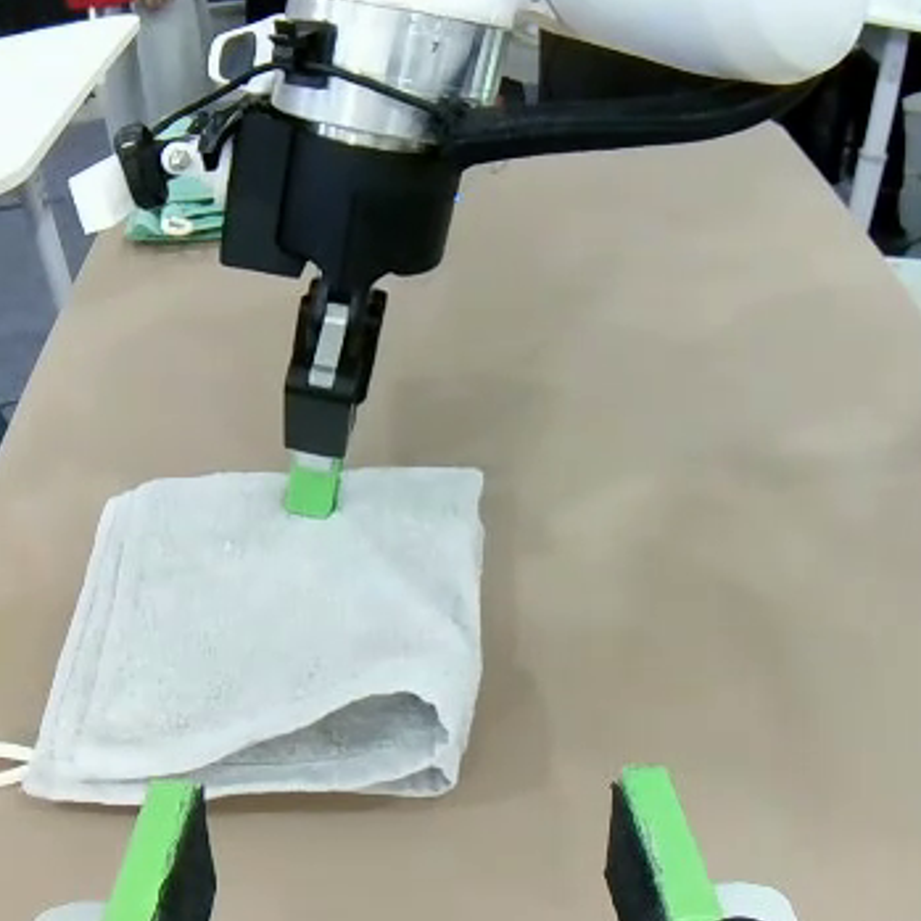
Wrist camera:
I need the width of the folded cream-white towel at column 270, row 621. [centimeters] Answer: 19.0 centimeters
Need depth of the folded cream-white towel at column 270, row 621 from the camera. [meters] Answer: 0.433 meters
